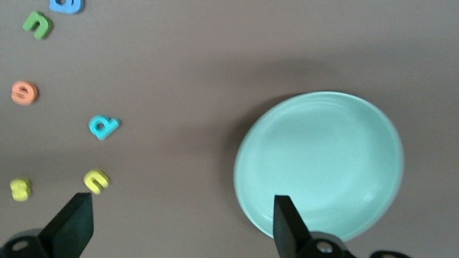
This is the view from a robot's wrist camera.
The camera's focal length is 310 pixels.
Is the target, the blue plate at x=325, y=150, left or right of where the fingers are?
Right.

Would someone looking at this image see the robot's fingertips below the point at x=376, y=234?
No.

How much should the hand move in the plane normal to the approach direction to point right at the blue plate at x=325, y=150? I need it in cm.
Right: 15.9 cm; down: 3.9 cm.

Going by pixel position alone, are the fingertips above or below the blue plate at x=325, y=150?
Below.

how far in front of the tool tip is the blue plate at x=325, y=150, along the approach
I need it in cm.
20.9 cm.

